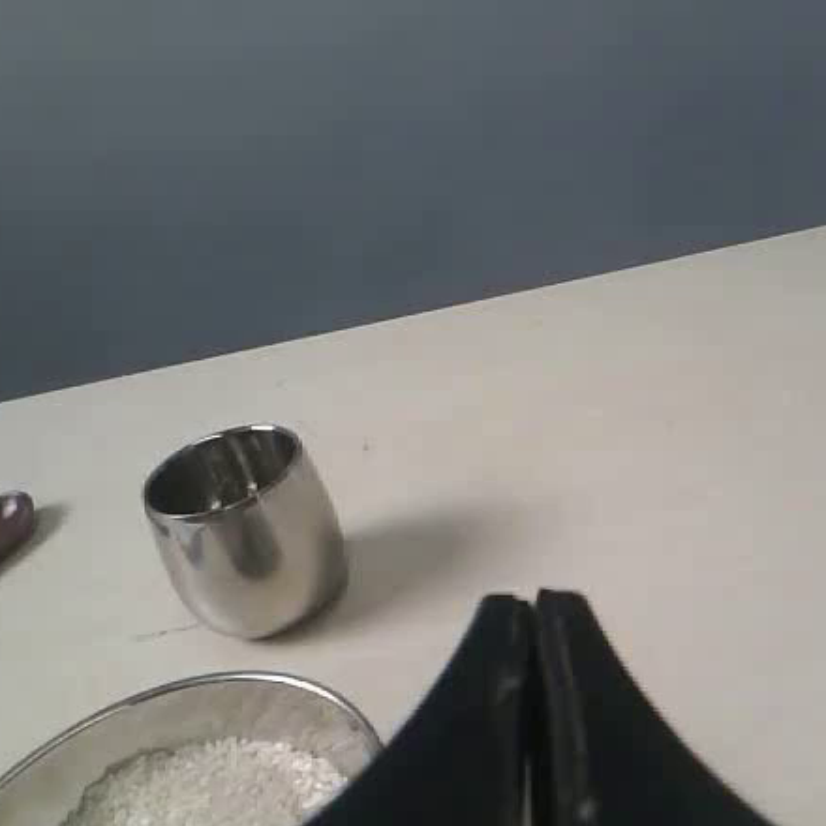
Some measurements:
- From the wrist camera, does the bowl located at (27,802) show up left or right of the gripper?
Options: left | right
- left
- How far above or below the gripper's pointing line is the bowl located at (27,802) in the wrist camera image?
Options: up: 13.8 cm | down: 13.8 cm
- down: 13.8 cm
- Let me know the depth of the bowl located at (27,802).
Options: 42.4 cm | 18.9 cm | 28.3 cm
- 28.3 cm
